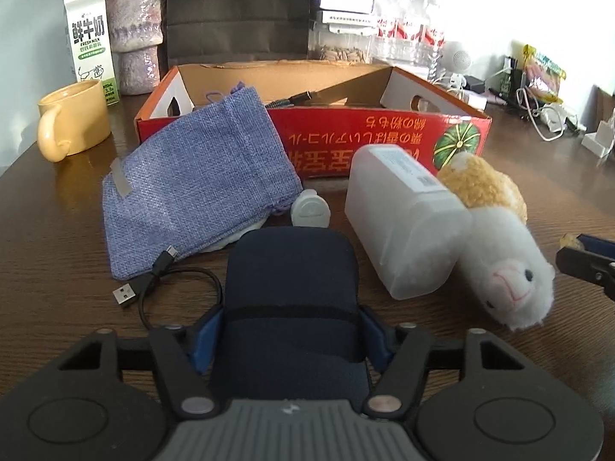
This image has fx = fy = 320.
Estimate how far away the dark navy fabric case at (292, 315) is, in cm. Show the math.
Actual size ≈ 6.3 cm
Endpoints: (222, 311), (373, 320)
Apparent size = √((373 − 222)² + (320 − 311)²) = 151 px
Depth = focal length × actual size ÷ apparent size = 320 × 6.3 ÷ 151 = 13.4 cm
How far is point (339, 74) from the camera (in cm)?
42.5
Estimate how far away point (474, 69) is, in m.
0.646
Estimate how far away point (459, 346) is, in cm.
8.7
